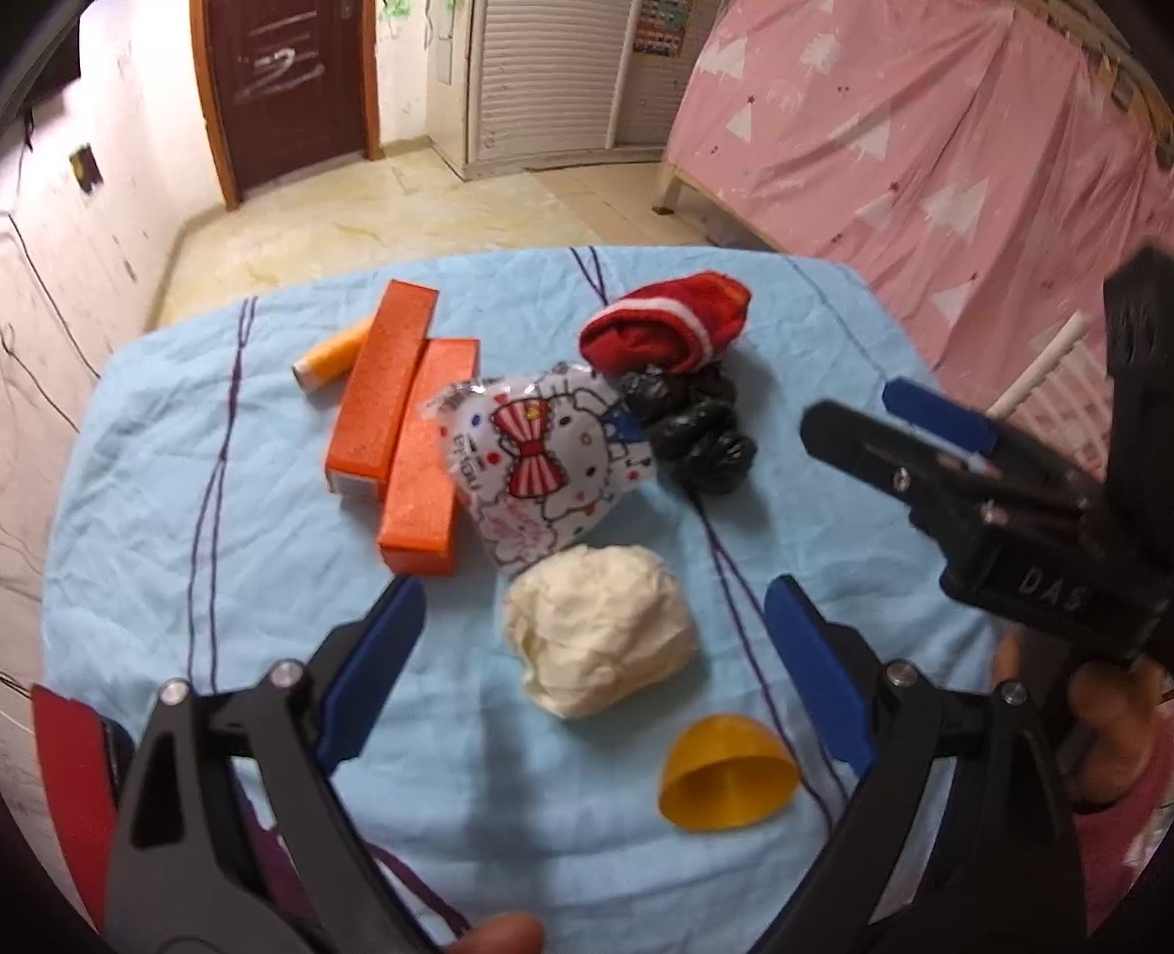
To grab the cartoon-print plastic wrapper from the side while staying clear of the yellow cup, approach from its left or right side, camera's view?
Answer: left
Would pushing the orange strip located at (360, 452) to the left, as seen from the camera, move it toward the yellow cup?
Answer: no
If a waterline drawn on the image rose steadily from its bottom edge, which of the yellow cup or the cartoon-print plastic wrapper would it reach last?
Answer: the cartoon-print plastic wrapper
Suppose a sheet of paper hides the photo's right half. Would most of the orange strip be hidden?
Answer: no
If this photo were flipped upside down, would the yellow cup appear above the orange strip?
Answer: yes
